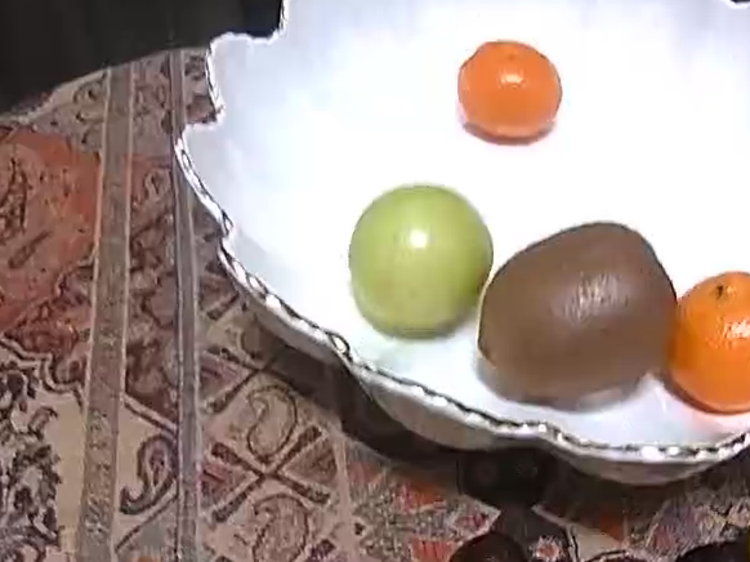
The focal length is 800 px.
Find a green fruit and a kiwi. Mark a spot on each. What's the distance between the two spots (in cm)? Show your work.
Green fruit: pixel (418, 244), depth ≈ 24.8 cm
Kiwi: pixel (575, 320), depth ≈ 23.0 cm
Offset in the image plane ≈ 5.2 cm
Depth offset = 24.8 − 23.0 = 1.8 cm
Total distance = √(offset in the image plane² + depth offset²) = √(5.2² + 1.8²) = 5.5 cm
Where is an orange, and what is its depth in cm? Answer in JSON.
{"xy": [732, 348], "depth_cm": 23.3}
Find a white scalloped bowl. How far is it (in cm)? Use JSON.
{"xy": [704, 128], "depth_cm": 33.2}
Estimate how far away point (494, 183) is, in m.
0.327
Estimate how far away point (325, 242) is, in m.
0.290
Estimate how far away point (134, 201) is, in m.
0.338
